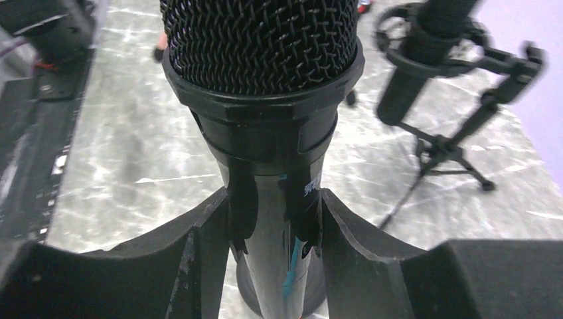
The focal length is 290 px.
deeper object, point [207, 72] vs point [538, 224] - Point [538, 224].
camera-to-point [160, 192] distance - 396 mm.
distance from camera to point [537, 117] - 442 mm.
distance from point [538, 224] to point [207, 72] - 493 mm.
